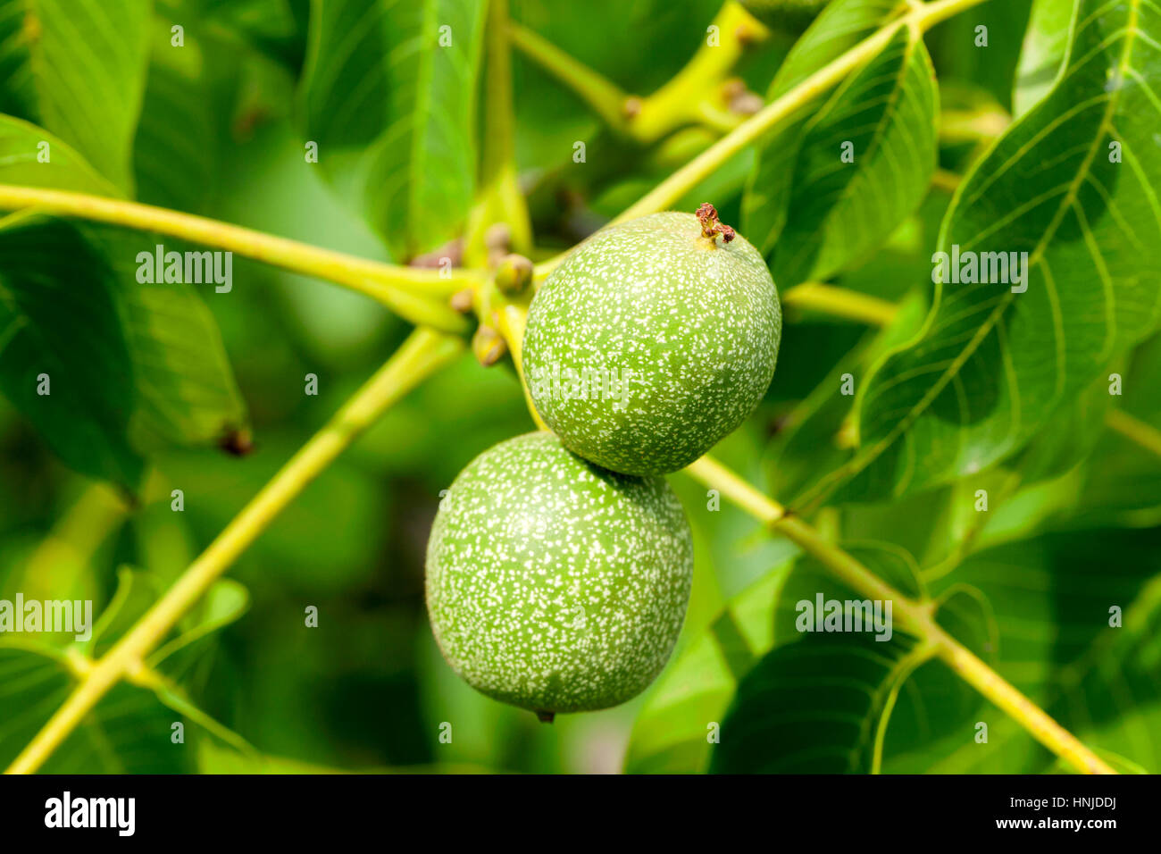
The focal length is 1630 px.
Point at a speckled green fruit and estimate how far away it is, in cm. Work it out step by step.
Position in the image: (557, 576)
Opposite edges: (467, 467), (646, 686)
Span in pixels = √((646 − 467)² + (686 − 467)²) = 283 px
Physical span ≈ 4.3 cm
Distance from the camera = focal length × physical span ÷ span in pixels = 1630 × 4.3 ÷ 283 = 24.8 cm
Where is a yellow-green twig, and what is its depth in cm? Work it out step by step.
Position in the image: (240, 534)
Opposite edges: (11, 772), (439, 332)
Span in pixels = √((439 − 11)² + (772 − 332)²) = 614 px
Physical span ≈ 10.6 cm
Distance from the camera = focal length × physical span ÷ span in pixels = 1630 × 10.6 ÷ 614 = 28.1 cm
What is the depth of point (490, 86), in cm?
30.6
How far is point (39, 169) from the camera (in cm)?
26.4
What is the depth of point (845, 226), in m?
0.273
